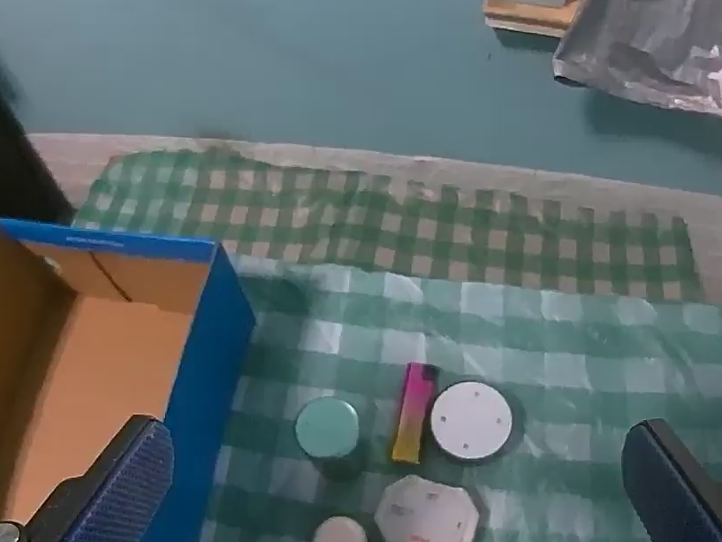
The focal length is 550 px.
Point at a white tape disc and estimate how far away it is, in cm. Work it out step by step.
Pixel: (471, 418)
Edge pixels: (442, 449), (499, 392)
Size in pixels = sqrt((499 - 442)^2 + (449 - 392)^2) = 81 px
True size: about 5.8 cm
Distance = focal length * true size / size in pixels = 550 * 5.8 / 81 = 39.4 cm
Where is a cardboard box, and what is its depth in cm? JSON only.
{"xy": [68, 334], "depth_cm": 43.9}
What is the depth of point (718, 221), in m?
0.901
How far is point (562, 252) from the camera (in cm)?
88.2
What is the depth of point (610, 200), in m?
0.905
